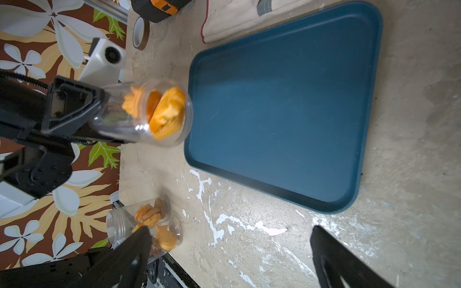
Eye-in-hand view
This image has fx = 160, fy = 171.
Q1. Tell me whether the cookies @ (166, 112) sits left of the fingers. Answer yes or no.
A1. yes

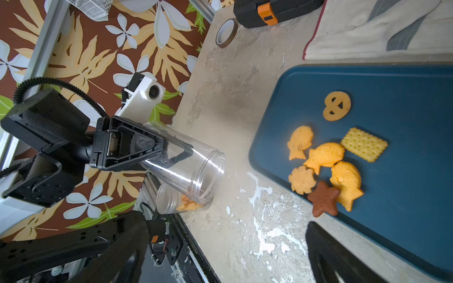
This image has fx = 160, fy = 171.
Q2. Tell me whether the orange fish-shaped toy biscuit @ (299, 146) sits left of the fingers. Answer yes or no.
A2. no

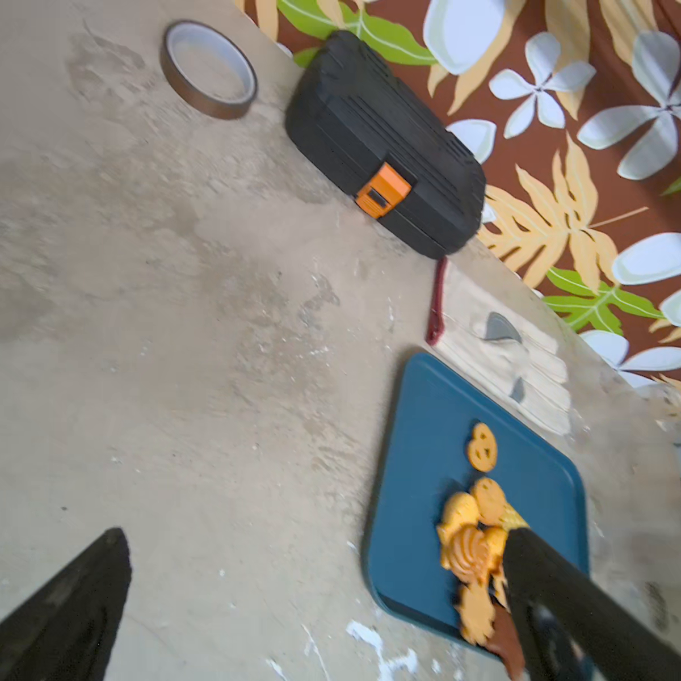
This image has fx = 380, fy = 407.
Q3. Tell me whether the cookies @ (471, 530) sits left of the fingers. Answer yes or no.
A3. no

